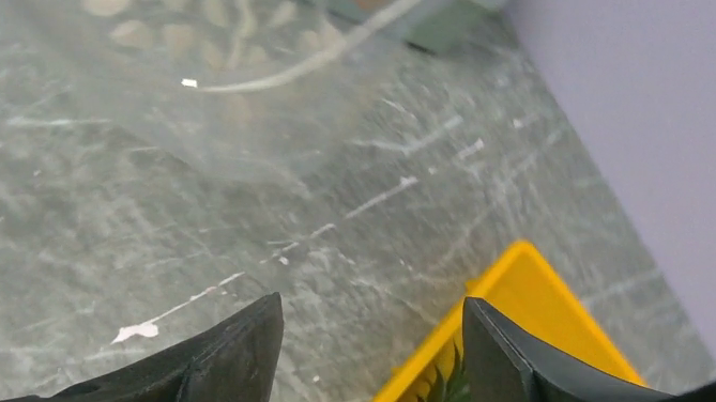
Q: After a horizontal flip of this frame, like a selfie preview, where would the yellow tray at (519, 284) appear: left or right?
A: left
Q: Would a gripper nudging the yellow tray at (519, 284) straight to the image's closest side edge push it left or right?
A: right
